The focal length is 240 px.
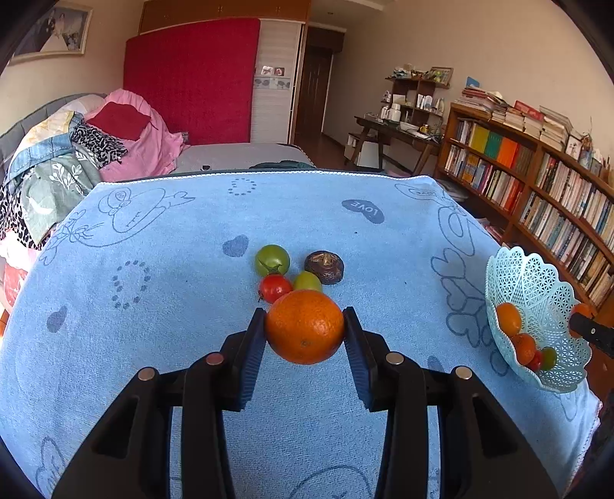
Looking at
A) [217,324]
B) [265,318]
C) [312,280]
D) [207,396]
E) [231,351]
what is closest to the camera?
[207,396]

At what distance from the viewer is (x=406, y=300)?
237 millimetres

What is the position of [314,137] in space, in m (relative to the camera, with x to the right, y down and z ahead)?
(0.190, -2.350, 4.407)

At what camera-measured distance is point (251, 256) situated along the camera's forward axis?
256 millimetres

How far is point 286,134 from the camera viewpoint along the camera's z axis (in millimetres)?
3087

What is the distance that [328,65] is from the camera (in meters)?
4.11

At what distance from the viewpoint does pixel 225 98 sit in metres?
2.27

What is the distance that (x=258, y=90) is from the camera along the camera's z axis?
2564 millimetres

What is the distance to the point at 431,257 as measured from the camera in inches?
11.68

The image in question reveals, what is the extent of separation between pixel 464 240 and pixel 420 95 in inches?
83.11

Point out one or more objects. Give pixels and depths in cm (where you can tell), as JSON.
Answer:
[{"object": "dark brown fruit", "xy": [324, 267], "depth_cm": 23.4}, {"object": "red tomato", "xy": [274, 288], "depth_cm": 20.5}, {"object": "green tomato", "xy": [271, 260], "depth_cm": 22.3}, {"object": "basket", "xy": [537, 284]}, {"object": "small green fruit", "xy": [307, 281], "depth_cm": 21.0}, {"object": "blue towel", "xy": [153, 269], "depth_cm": 21.5}]

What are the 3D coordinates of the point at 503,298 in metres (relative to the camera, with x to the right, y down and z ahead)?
(0.272, 0.062, 0.234)

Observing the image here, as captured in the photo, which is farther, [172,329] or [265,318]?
[172,329]

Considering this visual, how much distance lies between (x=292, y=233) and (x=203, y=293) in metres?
0.14

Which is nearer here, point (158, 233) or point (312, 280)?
point (312, 280)

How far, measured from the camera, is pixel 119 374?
12.6 centimetres

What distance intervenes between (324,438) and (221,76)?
3.13 m

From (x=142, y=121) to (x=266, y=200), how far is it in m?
1.64
